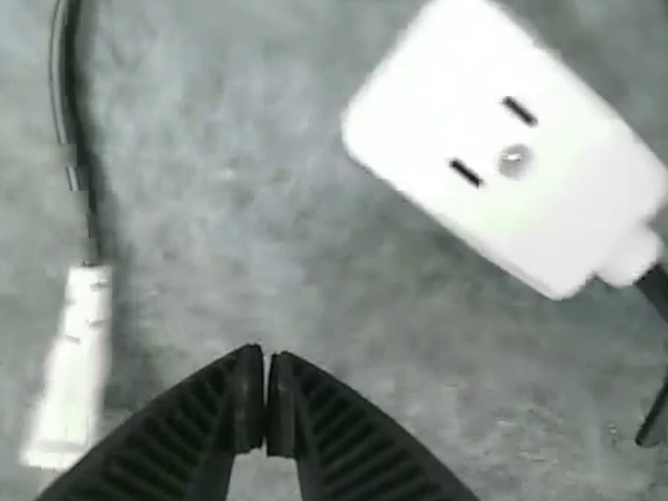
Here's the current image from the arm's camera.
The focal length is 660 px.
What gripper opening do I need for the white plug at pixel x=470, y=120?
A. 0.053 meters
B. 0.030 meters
B
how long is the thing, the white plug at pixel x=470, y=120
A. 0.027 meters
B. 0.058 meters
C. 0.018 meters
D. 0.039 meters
B
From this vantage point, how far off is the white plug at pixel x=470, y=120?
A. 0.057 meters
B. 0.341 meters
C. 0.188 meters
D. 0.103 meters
D
